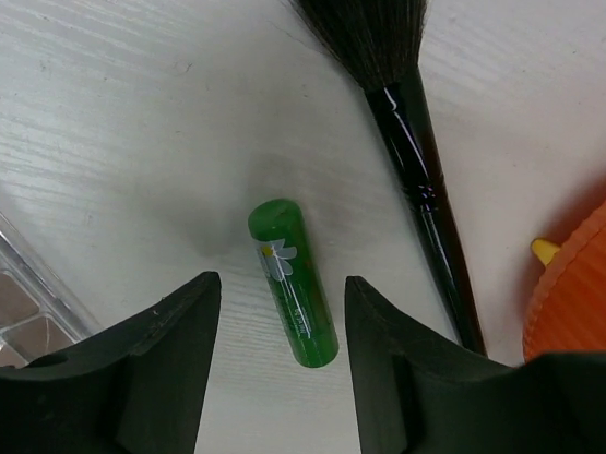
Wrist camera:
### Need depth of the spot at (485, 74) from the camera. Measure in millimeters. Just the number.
135

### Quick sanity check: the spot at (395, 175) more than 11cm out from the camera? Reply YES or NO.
YES

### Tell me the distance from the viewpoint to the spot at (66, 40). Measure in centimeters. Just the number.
11.1

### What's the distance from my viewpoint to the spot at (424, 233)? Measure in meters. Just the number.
0.152

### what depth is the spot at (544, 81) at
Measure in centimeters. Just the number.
14.0

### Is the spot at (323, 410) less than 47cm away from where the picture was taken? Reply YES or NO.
YES

